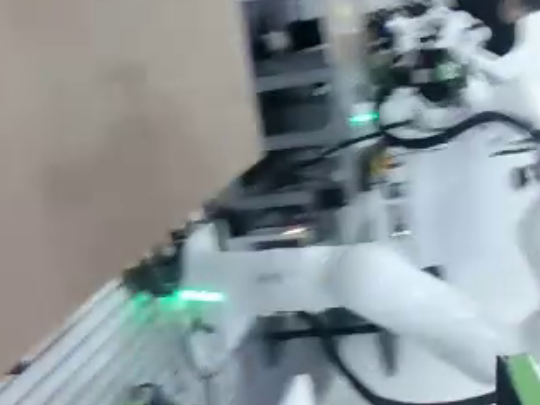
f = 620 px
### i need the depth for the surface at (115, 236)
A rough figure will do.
80cm

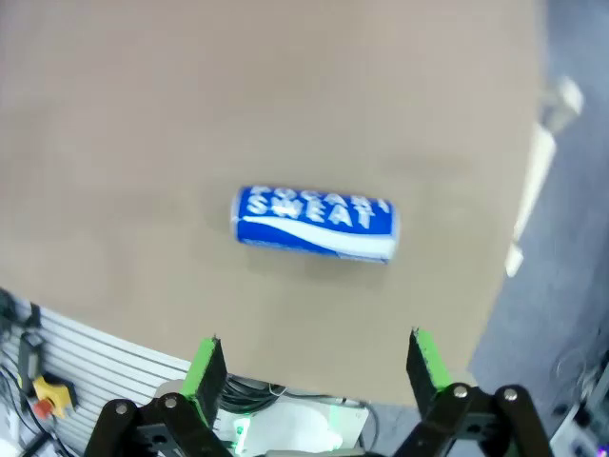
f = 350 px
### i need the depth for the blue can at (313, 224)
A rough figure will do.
26cm

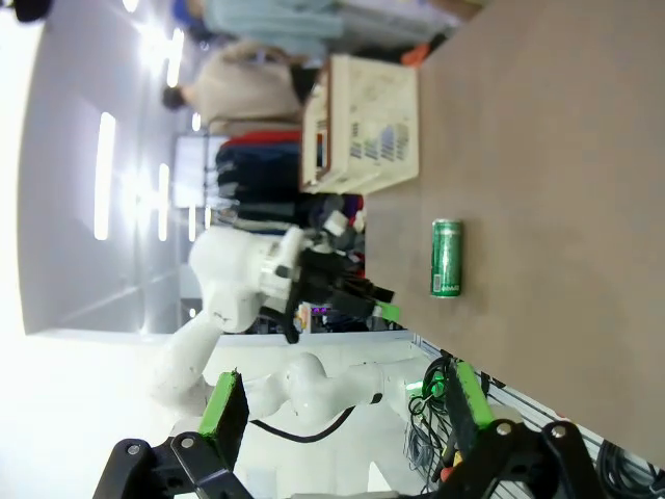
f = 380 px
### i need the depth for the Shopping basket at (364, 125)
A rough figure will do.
73cm

